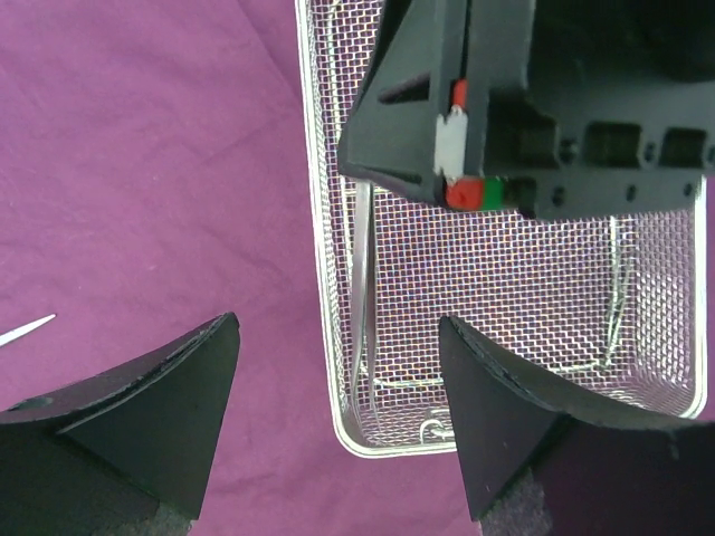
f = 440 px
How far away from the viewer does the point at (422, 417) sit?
approx. 324 mm

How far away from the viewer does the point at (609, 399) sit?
approx. 80 mm

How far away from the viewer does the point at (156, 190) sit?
approx. 338 mm

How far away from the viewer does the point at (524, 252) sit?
approx. 343 mm

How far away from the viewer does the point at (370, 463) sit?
approx. 363 mm

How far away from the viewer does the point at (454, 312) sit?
approx. 348 mm

